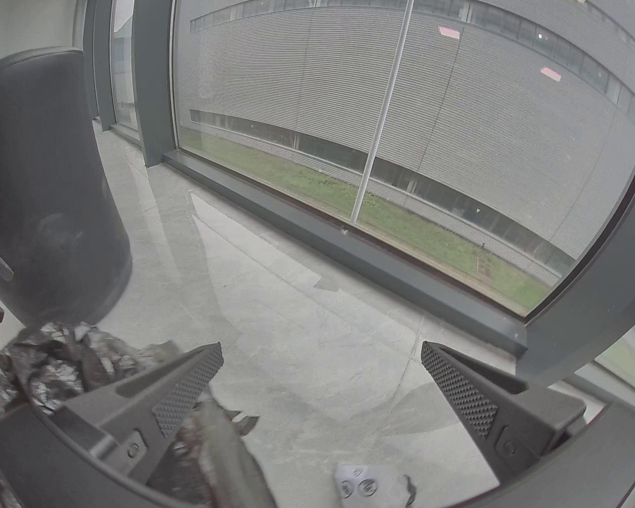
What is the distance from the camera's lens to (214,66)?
48.2 cm

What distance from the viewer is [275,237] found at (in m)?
0.526

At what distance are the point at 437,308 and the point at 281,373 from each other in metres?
0.327

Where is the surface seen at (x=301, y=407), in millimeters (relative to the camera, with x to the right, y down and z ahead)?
(-23, 222, 272)

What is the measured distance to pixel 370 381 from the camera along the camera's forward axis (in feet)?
1.019

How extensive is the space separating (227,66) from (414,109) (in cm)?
55.0

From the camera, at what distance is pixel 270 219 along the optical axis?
551 millimetres

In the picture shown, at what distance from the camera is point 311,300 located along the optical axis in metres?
0.411

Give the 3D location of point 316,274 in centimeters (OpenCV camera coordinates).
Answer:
(-0.3, 4.5, 45.9)

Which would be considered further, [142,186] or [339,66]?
[142,186]

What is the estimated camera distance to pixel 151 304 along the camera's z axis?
337mm

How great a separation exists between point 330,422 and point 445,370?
0.893ft

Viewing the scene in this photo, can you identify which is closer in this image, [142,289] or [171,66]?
[142,289]

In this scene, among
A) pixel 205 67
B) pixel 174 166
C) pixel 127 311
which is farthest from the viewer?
pixel 174 166

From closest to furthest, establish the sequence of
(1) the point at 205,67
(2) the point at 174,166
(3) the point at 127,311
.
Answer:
(3) the point at 127,311 → (1) the point at 205,67 → (2) the point at 174,166

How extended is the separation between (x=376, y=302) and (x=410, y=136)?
332 mm

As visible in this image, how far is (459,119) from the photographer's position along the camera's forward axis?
27.9 cm

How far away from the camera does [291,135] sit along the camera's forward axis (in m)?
0.480

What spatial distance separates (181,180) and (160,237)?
13.07 inches

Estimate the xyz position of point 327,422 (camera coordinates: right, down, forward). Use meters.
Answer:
(0.014, 0.242, 0.261)

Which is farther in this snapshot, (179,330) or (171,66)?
(171,66)

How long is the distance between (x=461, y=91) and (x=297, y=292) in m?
0.473

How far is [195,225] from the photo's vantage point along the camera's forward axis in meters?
0.515
